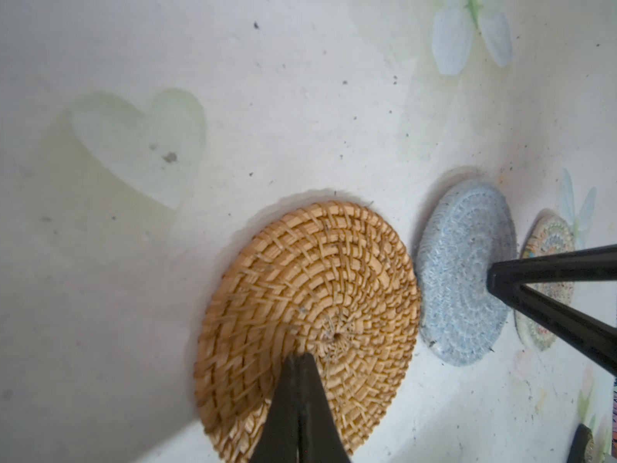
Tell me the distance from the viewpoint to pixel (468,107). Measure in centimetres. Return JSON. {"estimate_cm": 15.5}
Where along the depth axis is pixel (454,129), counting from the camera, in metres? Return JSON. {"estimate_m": 0.149}
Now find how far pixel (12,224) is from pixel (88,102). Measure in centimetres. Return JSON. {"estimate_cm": 3.3}
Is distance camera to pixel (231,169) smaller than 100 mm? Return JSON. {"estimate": true}
